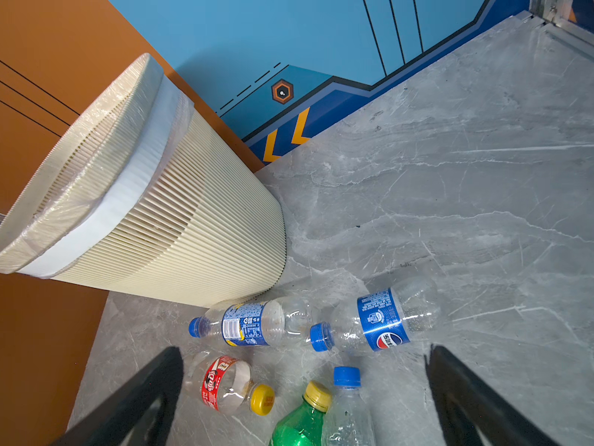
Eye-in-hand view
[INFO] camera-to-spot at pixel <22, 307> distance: 0.632m
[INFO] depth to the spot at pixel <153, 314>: 0.586m
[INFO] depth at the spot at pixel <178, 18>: 0.384m
